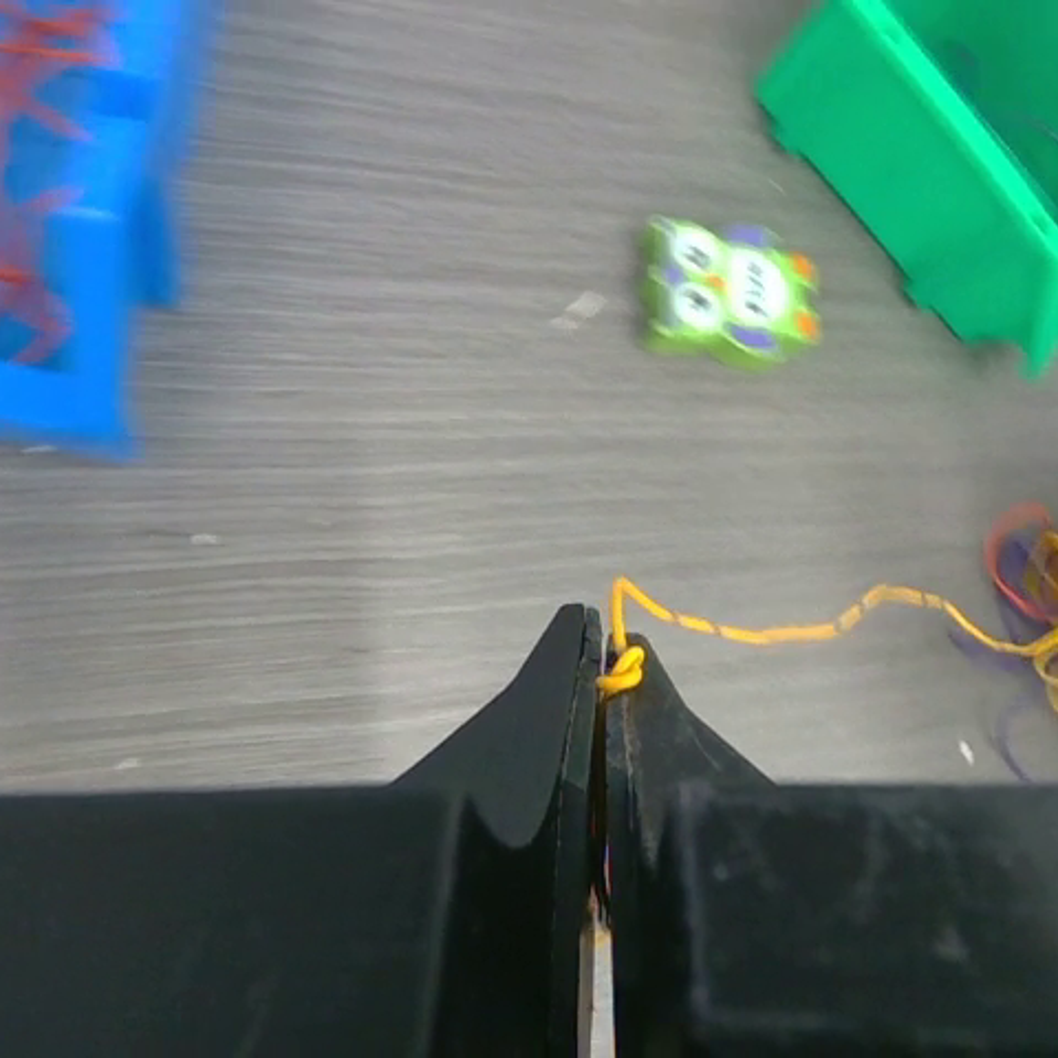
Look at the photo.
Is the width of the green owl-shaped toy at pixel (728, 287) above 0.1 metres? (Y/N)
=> N
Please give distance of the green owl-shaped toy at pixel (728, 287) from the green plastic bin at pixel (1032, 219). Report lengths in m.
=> 0.117 metres
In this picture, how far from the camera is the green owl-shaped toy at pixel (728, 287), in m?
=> 0.372 metres
